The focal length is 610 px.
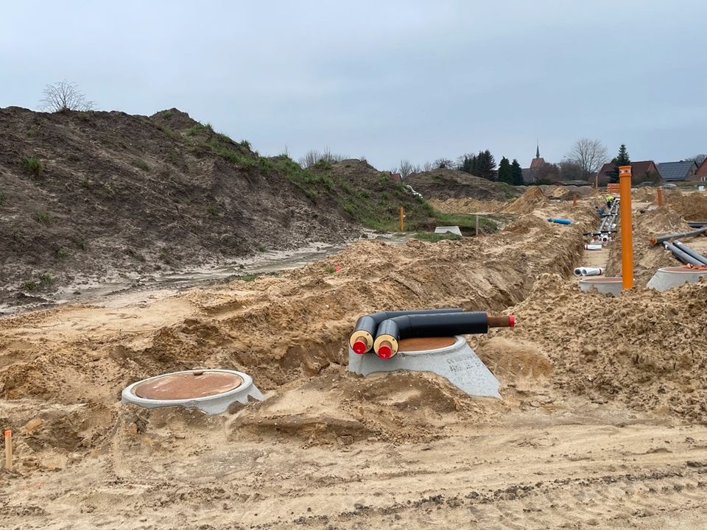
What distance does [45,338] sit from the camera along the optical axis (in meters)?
7.27

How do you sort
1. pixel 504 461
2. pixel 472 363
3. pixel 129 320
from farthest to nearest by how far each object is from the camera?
pixel 129 320 > pixel 472 363 > pixel 504 461

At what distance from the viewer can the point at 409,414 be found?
201 inches

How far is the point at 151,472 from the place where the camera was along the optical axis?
438 centimetres

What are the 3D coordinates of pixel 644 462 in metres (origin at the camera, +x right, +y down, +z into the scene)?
(2.05, 1.39, 4.27)

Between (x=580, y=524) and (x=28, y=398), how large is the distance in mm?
4936

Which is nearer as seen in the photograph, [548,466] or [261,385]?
[548,466]

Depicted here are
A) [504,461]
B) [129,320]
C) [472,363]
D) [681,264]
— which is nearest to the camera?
[504,461]

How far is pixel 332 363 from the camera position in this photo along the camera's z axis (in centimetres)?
764

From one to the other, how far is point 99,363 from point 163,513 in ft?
10.7

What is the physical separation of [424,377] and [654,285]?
554cm

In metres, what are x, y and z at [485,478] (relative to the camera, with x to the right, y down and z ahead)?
(0.89, 1.43, 4.07)

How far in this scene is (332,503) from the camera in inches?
150

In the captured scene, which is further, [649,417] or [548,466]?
[649,417]

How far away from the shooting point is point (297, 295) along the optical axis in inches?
364

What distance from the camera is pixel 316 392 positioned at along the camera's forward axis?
553 cm

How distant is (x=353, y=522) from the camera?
11.8ft

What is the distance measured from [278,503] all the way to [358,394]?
160 centimetres

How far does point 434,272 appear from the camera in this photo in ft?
35.8

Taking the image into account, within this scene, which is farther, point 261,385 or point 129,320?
point 129,320

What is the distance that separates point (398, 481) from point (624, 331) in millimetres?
3228

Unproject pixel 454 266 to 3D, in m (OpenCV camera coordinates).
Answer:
(1.92, 0.02, 11.59)

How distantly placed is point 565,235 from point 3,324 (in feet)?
48.4
